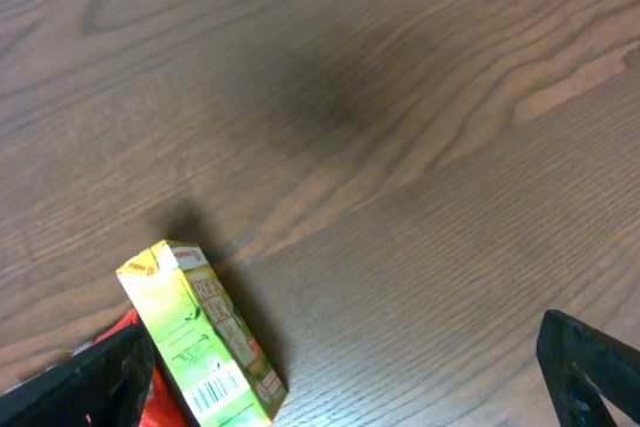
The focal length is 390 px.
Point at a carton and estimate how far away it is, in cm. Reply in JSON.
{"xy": [232, 389], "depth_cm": 22.8}
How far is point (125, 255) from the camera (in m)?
0.303
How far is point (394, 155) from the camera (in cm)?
30.2
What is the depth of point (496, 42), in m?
0.312
